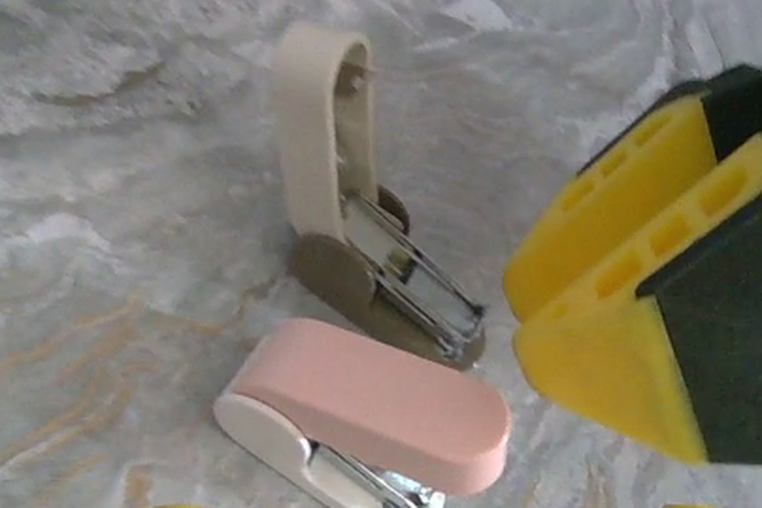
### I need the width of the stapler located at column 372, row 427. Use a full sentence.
From the image, the width of the stapler located at column 372, row 427 is estimated at 6.1 centimetres.

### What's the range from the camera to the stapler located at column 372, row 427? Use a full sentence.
The stapler located at column 372, row 427 has a depth from the camera of 16.4 centimetres.

